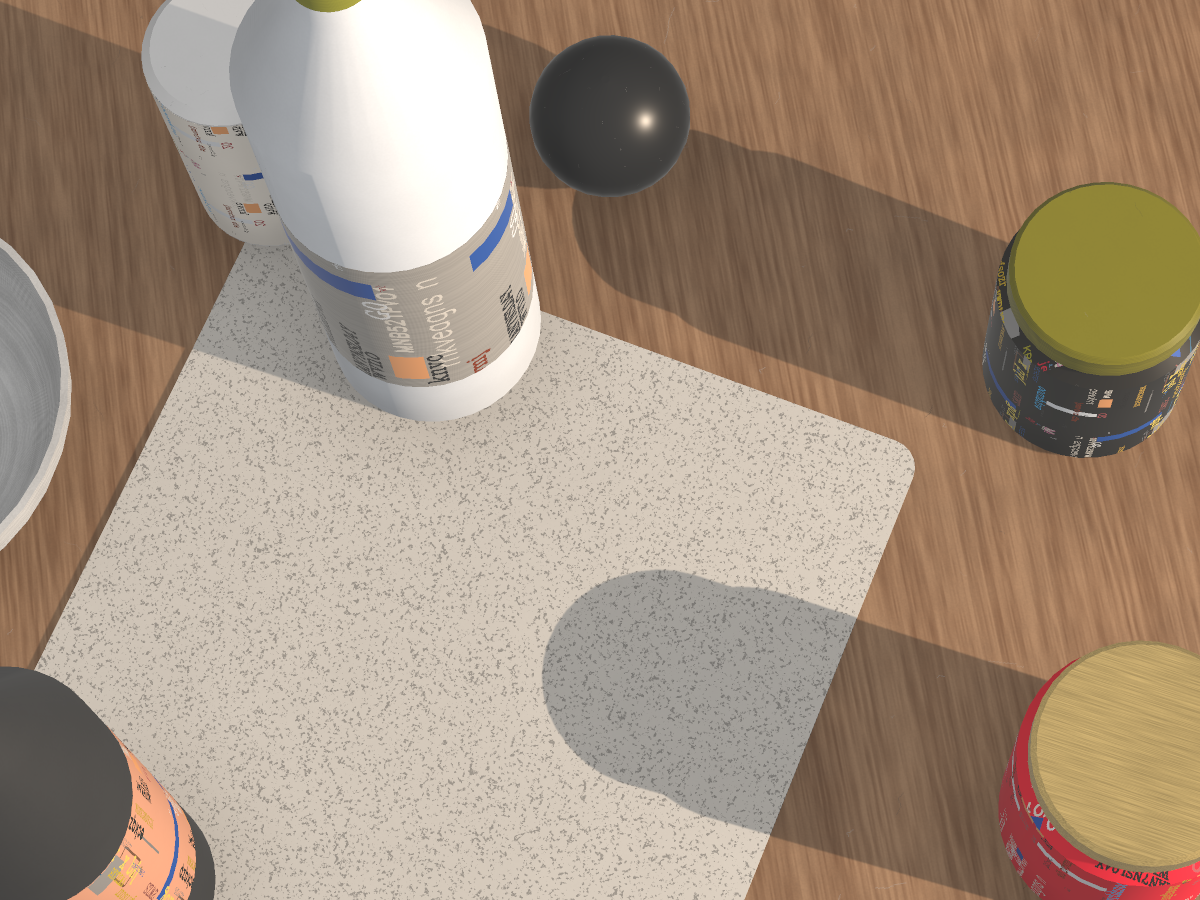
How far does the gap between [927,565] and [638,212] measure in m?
0.20

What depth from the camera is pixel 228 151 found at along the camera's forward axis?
1085mm

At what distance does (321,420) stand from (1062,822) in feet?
1.18

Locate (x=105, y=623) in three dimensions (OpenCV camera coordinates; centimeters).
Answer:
(-20.0, 7.0, 112.4)

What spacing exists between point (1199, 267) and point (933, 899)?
0.856ft

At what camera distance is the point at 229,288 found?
1171 mm

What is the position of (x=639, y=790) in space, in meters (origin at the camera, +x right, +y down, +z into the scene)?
(0.015, 0.133, 1.088)

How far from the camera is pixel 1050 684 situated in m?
1.00

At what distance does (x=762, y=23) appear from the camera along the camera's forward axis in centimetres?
120.0

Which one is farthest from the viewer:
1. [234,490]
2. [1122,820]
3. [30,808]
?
[234,490]

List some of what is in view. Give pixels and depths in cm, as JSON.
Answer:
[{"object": "jar", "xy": [1094, 320], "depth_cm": 103.6}]

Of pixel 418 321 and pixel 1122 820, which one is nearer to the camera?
pixel 1122 820

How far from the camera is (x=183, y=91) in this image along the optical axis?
1066 mm

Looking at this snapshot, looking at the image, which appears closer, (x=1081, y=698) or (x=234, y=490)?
(x=1081, y=698)

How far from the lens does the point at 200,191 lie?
114.7cm

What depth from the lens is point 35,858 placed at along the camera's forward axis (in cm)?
89.3

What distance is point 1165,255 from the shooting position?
3.422ft

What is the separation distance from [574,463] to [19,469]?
227mm
